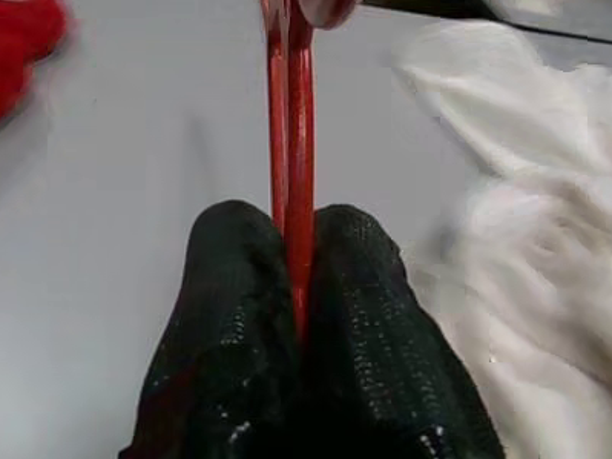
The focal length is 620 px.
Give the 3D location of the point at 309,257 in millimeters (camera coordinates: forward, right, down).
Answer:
(82, 0, 4)

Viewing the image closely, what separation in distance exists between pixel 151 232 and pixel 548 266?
7.48 inches

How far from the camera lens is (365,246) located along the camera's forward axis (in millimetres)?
79

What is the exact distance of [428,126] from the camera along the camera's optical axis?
45.3cm

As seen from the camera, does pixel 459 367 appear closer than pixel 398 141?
Yes

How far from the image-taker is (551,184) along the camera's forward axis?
35.7cm

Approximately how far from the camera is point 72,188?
12.56 inches

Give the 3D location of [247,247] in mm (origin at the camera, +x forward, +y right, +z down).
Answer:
(77, -7, 2)

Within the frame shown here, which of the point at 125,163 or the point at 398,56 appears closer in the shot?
the point at 125,163

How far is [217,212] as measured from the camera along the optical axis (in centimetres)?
8.6

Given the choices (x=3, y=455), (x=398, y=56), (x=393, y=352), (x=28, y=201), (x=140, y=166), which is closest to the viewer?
(x=393, y=352)

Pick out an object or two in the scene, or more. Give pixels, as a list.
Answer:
- wire (284,83)

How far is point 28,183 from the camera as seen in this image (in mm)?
314

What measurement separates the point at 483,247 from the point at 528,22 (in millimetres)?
493

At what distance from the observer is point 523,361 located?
265 millimetres

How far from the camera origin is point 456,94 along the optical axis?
47.2 centimetres

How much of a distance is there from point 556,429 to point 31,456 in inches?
7.25
